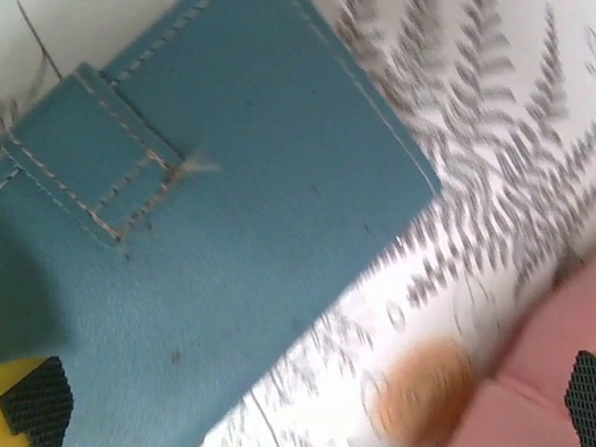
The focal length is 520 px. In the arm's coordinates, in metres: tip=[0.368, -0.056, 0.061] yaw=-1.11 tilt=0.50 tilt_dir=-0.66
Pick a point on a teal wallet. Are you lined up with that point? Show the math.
Teal wallet: at (173, 256)
Spot straight below the gripper: (256, 304)
Offset right in the image ≈ -0.018 m
Offset up in the image ≈ 0.016 m
Image right, in the arm's axes = (cos(yaw), sin(yaw)) = (cos(-1.11), sin(-1.11)) = (0.445, -0.896)
Image up, in the arm's axes = (-sin(yaw), cos(yaw)) = (0.896, 0.445)
Move = offset right · image right + offset up · image up = -0.018 · (0.445, -0.896) + 0.016 · (0.896, 0.445) = (0.006, 0.023) m
New position = tip + move = (0.368, -0.056) + (0.006, 0.023) = (0.374, -0.033) m
Distance to move = √(0.006² + 0.023²) = 0.024 m
Lined up (within 0.02 m)? 0.024 ≥ 0.02, so no
